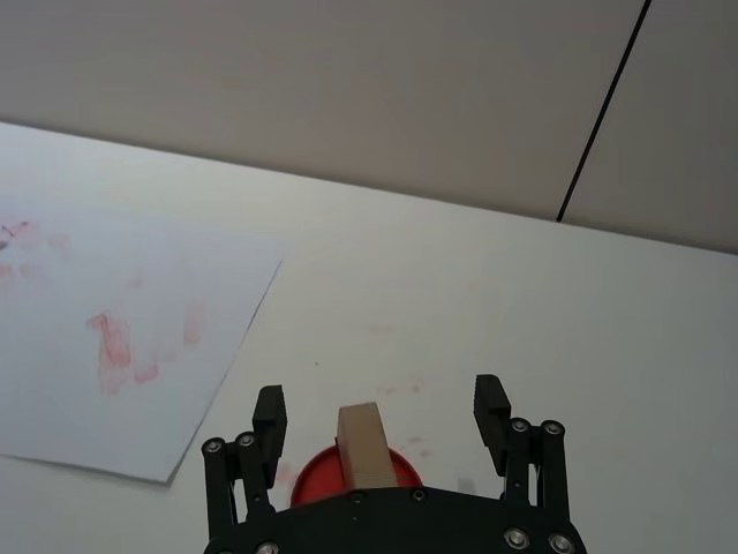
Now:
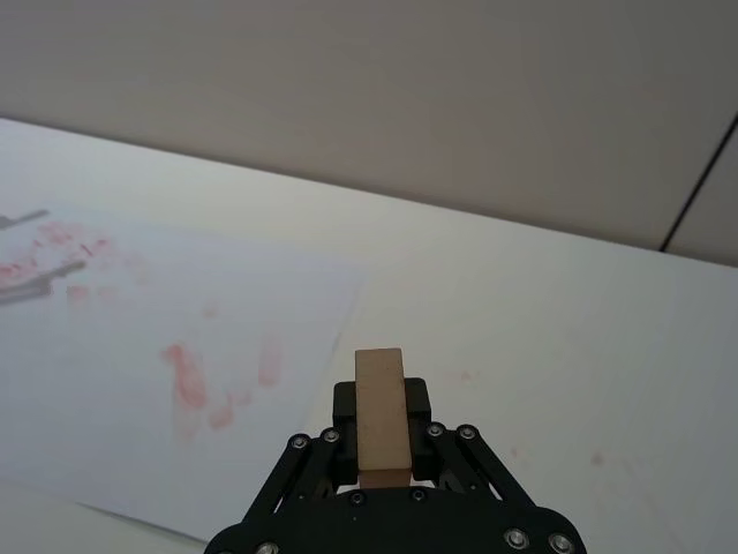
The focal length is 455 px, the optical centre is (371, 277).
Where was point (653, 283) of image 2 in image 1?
[545, 246]
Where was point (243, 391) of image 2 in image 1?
[168, 351]
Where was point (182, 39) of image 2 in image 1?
[102, 28]
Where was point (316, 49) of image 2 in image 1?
[234, 38]
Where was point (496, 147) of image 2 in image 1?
[405, 128]
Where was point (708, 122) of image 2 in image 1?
[581, 103]
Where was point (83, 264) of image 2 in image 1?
[6, 245]
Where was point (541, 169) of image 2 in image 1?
[446, 148]
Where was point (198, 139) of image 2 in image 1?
[124, 127]
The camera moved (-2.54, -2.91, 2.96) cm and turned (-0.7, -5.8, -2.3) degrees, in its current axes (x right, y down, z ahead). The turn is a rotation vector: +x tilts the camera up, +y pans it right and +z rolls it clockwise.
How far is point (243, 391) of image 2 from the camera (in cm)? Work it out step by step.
Match in image 1: (168, 351)
Lens distortion: small
Without the rotation = (168, 351) rotated by (0.7, 5.8, 2.3) degrees = (219, 336)
Parallax in y = 336 - 391 = -55 px
Pixels from centre = 336 - 277 = 59 px
Depth = (focal length * move down - pixels from centre * move ahead) / parallax = (455 * (-2.91) - 59 * 2.96) / (-55) = (-1324.05 - 174.64) / (-55) = -1498.69 / (-55) = 27.2 cm
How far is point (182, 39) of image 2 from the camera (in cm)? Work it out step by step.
Match in image 1: (102, 28)
Lens distortion: small
Without the rotation = (102, 28) rotated by (0.7, 5.8, 2.3) degrees = (169, 24)
Parallax in y = 24 - 39 = -15 px
Pixels from centre = 24 - 277 = -253 px
Depth = (focal length * move down - pixels from centre * move ahead) / parallax = (455 * (-2.91) - (-253) * 2.96) / (-15) = (-1324.05 - (-748.88)) / (-15) = -575.17 / (-15) = 38.3 cm
